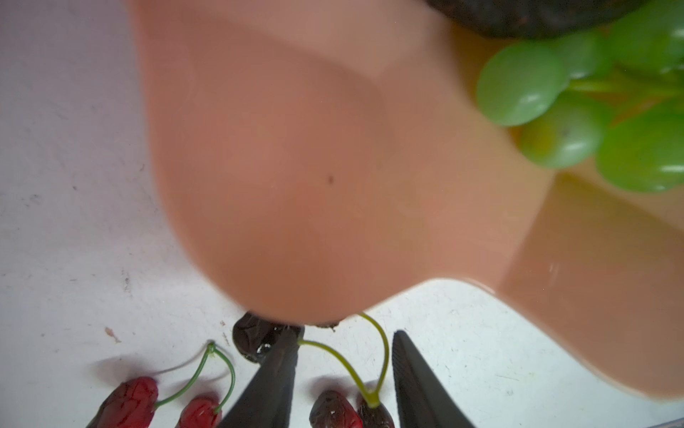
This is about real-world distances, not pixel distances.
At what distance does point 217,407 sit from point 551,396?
235 mm

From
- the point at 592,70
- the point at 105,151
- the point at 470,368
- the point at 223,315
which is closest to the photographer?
the point at 592,70

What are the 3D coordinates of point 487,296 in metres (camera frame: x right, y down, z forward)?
(0.081, 0.045, 0.135)

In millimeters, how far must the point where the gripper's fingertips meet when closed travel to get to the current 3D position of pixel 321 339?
48

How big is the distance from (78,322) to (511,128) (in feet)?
0.66

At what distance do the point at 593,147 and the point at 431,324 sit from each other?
0.363 ft

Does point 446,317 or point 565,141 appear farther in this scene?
point 446,317

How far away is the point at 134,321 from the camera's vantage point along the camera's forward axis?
4.80 inches

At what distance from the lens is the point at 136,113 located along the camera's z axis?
0.09 meters

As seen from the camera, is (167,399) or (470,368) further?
(470,368)

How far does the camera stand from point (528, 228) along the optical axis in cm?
6.6

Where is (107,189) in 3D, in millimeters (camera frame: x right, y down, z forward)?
(-94, -8, 95)

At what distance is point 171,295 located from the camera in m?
0.12

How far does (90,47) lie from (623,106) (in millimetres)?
154

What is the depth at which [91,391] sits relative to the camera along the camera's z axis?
0.458 ft

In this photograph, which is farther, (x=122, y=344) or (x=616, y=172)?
(x=122, y=344)

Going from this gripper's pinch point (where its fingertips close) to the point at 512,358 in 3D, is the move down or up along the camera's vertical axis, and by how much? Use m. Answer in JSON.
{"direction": "down", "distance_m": 0.040}

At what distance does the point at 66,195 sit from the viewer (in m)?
0.10

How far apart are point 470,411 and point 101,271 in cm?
24.5

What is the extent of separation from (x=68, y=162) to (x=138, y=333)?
8.5cm

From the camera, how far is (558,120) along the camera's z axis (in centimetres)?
6.1

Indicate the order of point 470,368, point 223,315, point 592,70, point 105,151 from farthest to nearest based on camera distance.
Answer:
point 470,368
point 223,315
point 105,151
point 592,70

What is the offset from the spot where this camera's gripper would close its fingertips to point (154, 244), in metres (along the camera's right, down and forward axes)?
(-0.083, -0.037, 0.012)

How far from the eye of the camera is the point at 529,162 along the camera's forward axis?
0.07 meters

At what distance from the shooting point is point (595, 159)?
2.51 inches

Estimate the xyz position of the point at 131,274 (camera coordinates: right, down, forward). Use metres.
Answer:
(-0.098, 0.028, 0.111)

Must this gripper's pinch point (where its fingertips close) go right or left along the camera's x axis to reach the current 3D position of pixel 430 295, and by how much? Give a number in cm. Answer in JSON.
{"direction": "right", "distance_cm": 4.9}
